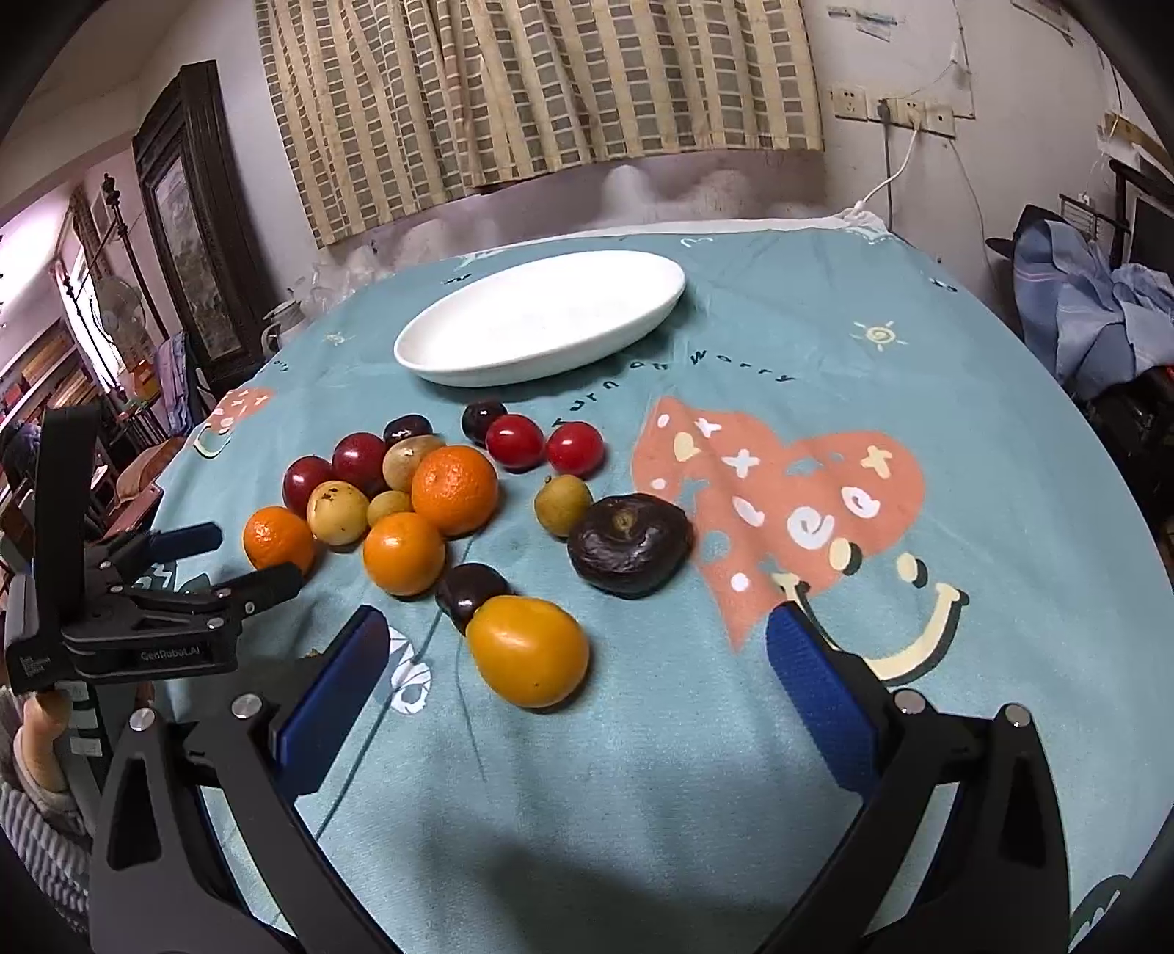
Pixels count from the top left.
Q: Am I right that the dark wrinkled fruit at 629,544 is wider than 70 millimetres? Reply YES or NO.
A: NO.
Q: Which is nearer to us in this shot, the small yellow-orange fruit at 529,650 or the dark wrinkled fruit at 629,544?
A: The small yellow-orange fruit.
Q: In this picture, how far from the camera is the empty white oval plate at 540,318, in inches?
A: 15.8 inches.
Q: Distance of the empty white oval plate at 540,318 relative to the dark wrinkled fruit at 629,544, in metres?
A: 0.296 metres.
